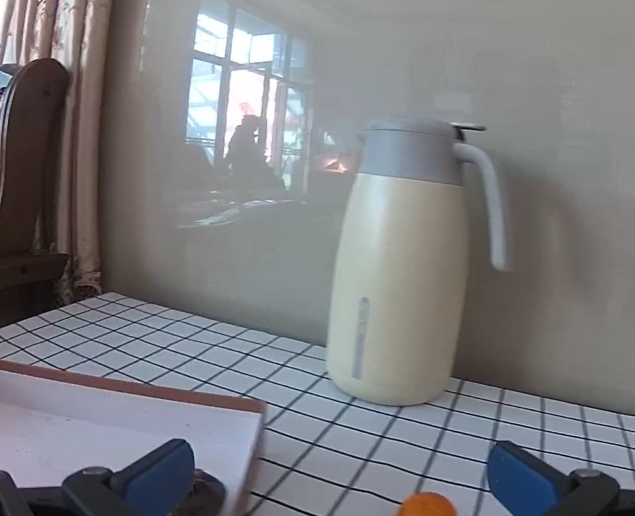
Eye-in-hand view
measured depth of the point at (401, 221) = 0.42 meters
the point at (469, 515) camera depth = 0.28 meters
sensor-to-point at (340, 462) distance = 0.34 meters
the point at (280, 360) camera depth = 0.53 meters
